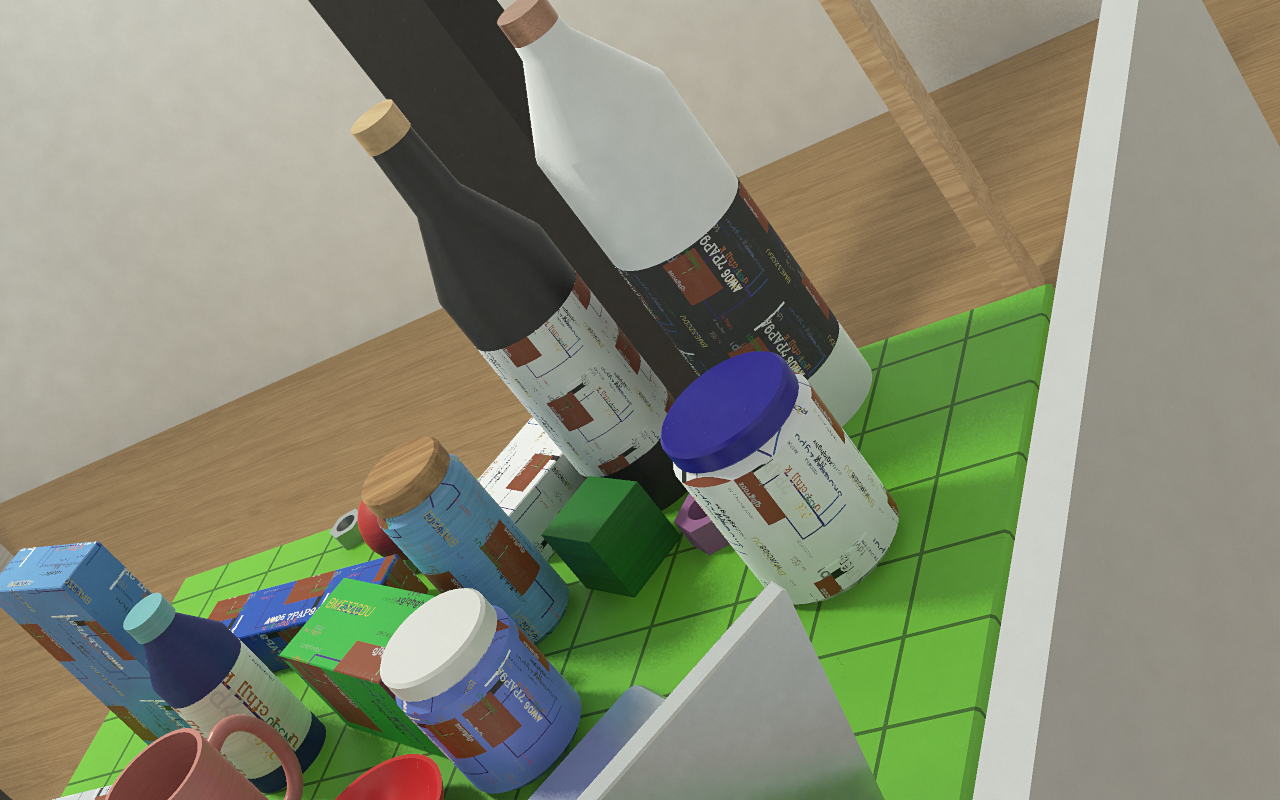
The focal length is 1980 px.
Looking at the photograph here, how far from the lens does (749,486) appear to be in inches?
40.04

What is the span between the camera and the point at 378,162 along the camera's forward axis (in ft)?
3.72

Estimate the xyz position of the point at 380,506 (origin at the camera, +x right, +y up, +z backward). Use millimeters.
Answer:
(-150, -62, -1143)

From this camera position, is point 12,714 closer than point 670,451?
No

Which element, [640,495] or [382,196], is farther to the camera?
[382,196]

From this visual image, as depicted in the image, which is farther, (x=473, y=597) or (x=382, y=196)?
(x=382, y=196)

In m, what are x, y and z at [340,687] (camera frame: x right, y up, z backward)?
(-0.181, -0.173, -1.191)

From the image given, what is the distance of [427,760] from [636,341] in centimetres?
168.4

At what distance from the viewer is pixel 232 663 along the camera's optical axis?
1.22 metres

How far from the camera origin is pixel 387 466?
1.17m

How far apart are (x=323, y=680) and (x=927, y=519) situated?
0.39m

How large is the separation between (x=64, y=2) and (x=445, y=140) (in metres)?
1.58

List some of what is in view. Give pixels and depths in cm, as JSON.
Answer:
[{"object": "bottle", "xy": [673, 210], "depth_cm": 110.2}]

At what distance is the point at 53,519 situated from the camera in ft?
15.12

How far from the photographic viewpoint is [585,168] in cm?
108.8

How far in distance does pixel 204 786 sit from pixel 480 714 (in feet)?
0.54

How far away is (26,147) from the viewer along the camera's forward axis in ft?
13.60

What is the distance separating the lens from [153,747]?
45.04 inches
